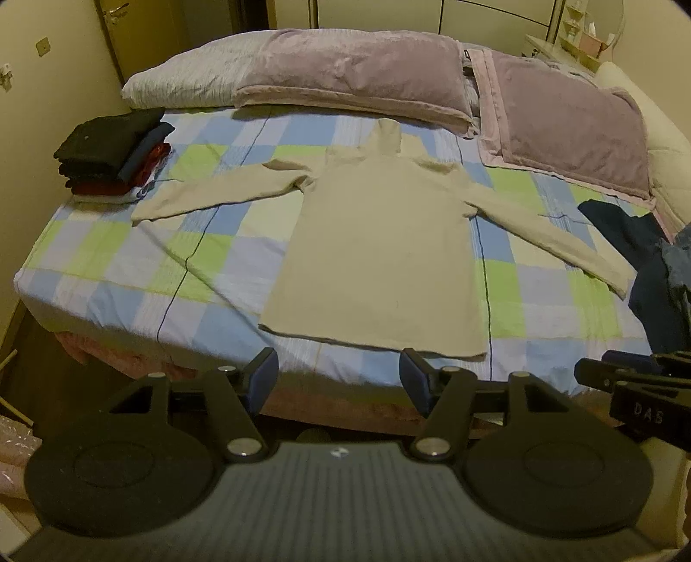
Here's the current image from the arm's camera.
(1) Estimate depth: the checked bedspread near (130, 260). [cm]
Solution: 60.8cm
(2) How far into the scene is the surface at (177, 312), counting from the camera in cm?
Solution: 54.6cm
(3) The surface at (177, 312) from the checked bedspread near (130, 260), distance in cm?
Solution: 20.6cm
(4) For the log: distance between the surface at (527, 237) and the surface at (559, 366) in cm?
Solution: 31.3cm
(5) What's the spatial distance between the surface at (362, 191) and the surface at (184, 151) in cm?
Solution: 57.1cm
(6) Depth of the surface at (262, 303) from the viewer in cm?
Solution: 55.9cm
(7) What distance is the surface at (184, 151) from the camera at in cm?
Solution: 83.9cm
